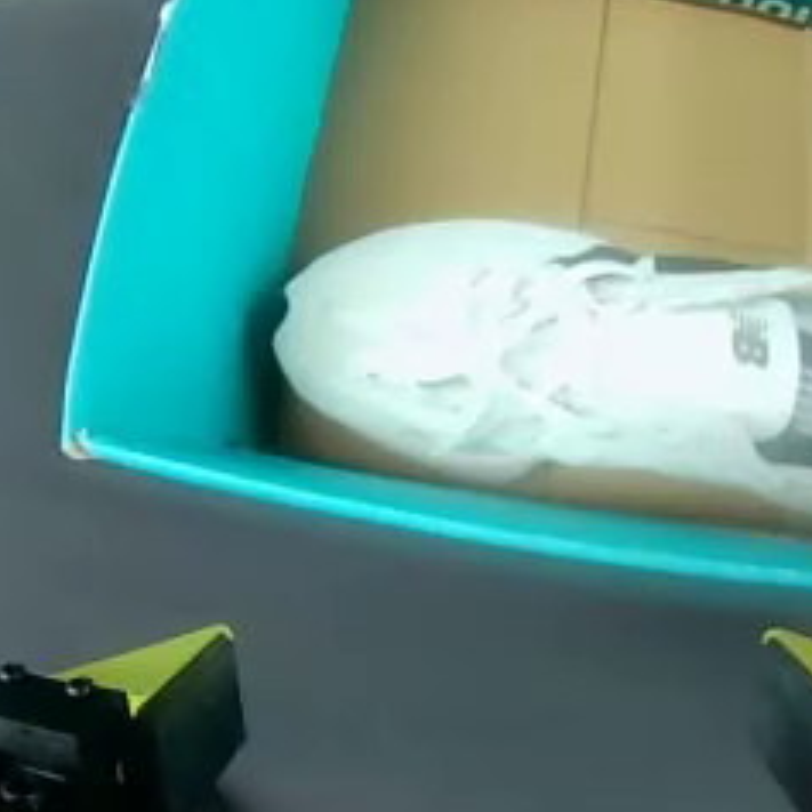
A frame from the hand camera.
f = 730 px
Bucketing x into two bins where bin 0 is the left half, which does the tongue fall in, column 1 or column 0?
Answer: column 1
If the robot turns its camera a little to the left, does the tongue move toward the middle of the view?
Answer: no
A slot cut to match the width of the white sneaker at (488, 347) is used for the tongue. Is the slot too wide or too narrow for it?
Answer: too wide
